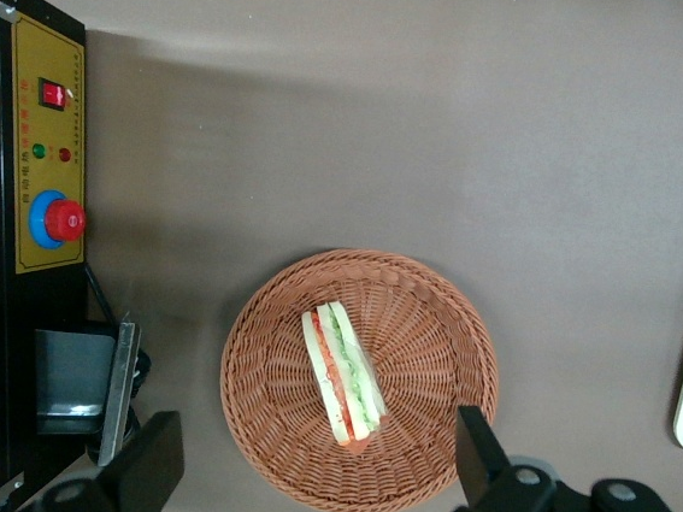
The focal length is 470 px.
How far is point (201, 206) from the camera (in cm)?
52.6
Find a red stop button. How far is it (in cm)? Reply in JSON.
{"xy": [56, 218], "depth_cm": 44.7}
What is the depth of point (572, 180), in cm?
52.2
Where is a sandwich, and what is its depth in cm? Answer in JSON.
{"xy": [342, 374], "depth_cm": 45.1}
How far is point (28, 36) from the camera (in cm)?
40.7
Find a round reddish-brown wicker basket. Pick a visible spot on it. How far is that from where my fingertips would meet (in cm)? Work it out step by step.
Where the fingertips would meet: pixel (349, 407), depth ≈ 16.3 cm
Round reddish-brown wicker basket: pixel (441, 325), depth ≈ 52.6 cm
Forward = object depth - fingertip depth = 52.6 - 16.3 = 36.3 cm
Right of the fingertips ≈ 7.7 cm
Down from the fingertips ≈ 2.4 cm
Total distance = √(forward² + right² + down²) = √(36.3² + 7.7² + 2.4²) = 37.2 cm
